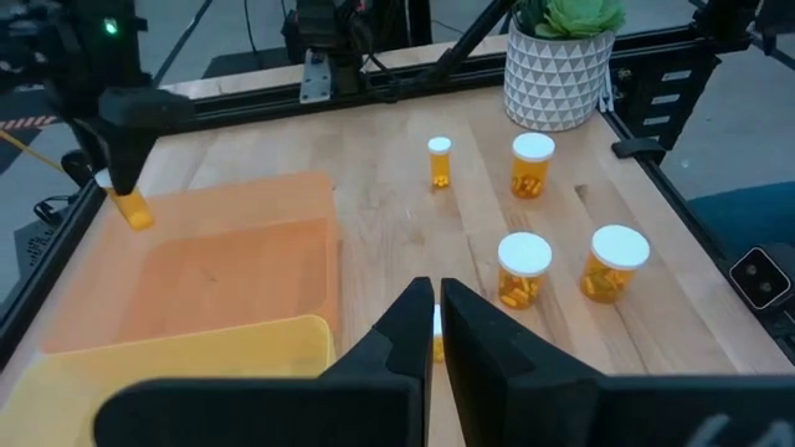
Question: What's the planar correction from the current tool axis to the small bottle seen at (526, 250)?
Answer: Aligning the claw with the small bottle seen at (526, 250) in the gripper's frame takes 3.8 inches right and 3.2 inches down.

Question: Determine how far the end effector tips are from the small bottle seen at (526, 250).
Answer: The fingertips are 10.1 inches from the small bottle seen at (526, 250).

